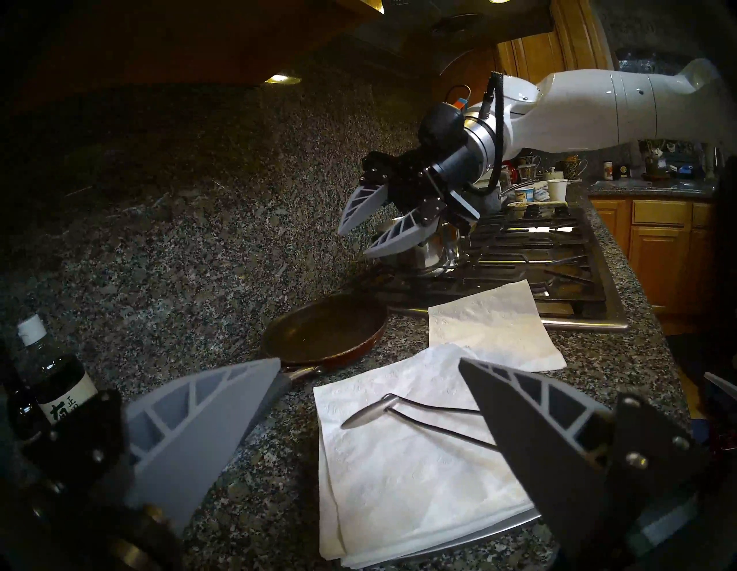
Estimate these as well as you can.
| farther target (the spot at pixel x=484, y=53, the spot at pixel x=109, y=168) | The spot at pixel x=484, y=53 |
| the spot at pixel x=231, y=190 distance from lens | 45.7 centimetres |
| camera range to the spot at pixel x=333, y=262 | 67.6 centimetres |
| the spot at pixel x=289, y=247 z-depth | 56.7 centimetres |
| the spot at pixel x=204, y=34 depth estimate | 27.2 centimetres |
| the spot at pixel x=451, y=310 observed depth | 45.9 centimetres |
| the spot at pixel x=289, y=247 → the spot at pixel x=204, y=34 length | 37.8 centimetres |
